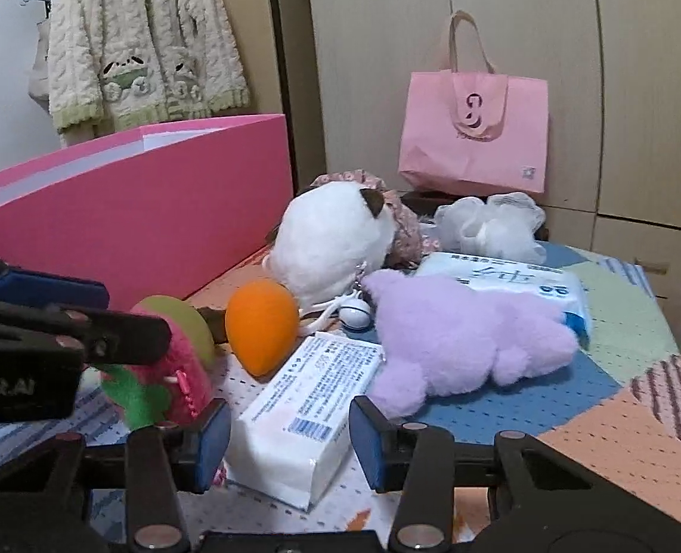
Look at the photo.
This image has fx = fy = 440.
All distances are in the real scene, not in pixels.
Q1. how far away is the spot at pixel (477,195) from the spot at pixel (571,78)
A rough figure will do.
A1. Straight-line distance, the spot at pixel (571,78) to the spot at pixel (477,195): 375 mm.

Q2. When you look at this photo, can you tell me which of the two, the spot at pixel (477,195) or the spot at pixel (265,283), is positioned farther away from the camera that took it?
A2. Of the spot at pixel (477,195) and the spot at pixel (265,283), the camera is farther from the spot at pixel (477,195).

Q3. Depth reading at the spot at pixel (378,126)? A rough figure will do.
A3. The spot at pixel (378,126) sits 1071 mm from the camera.

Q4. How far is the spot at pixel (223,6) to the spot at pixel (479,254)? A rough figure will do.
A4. The spot at pixel (223,6) and the spot at pixel (479,254) sit about 1167 mm from each other.

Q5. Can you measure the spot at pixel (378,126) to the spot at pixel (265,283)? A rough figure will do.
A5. distance from the spot at pixel (378,126) to the spot at pixel (265,283) is roughly 925 mm

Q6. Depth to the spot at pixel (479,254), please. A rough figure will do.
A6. The estimated depth of the spot at pixel (479,254) from the camera is 325 mm.

